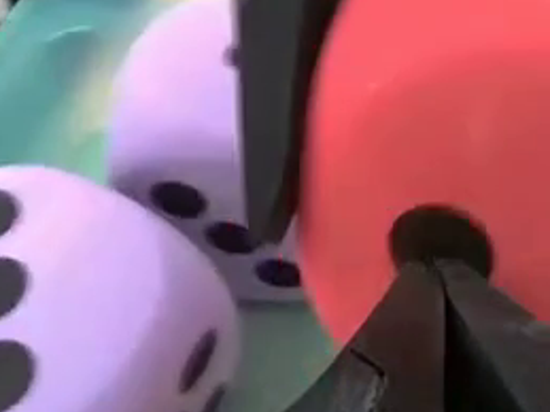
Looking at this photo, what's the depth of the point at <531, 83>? 8.5 centimeters
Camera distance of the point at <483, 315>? 8.3 centimeters
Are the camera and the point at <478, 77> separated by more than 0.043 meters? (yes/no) yes
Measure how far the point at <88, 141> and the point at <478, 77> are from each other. 23.0 centimeters
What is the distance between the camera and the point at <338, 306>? 11.9 centimeters
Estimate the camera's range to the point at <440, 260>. 10.4 centimeters
